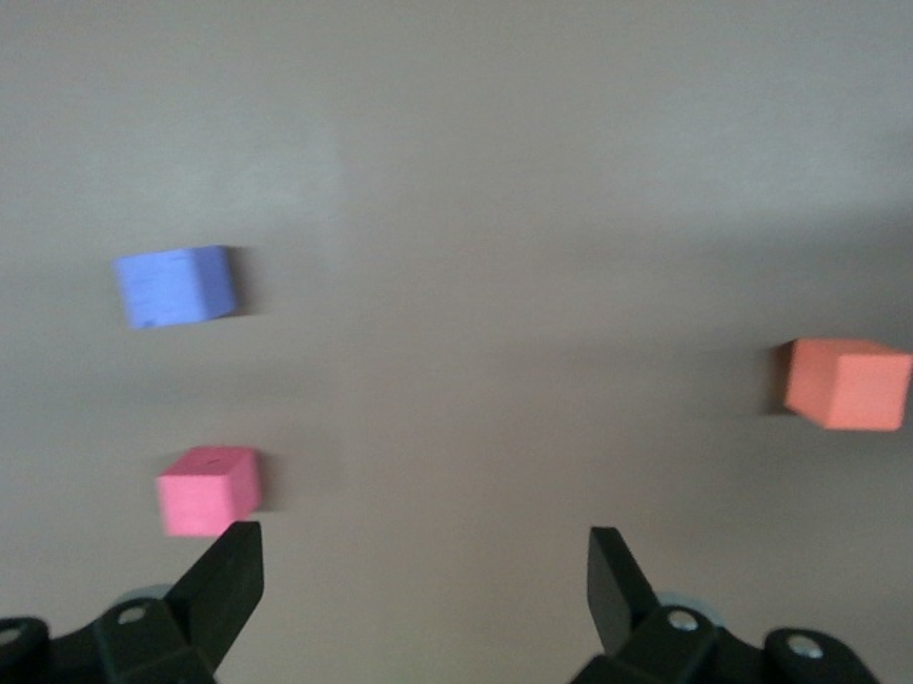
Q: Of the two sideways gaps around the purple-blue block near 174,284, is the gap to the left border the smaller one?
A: yes
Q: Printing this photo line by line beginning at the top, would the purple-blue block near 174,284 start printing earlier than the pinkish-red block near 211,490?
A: yes
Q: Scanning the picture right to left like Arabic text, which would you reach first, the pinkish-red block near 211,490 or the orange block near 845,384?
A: the orange block
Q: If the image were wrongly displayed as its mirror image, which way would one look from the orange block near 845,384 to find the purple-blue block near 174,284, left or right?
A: right
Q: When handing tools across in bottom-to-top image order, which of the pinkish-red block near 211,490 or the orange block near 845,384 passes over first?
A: the pinkish-red block
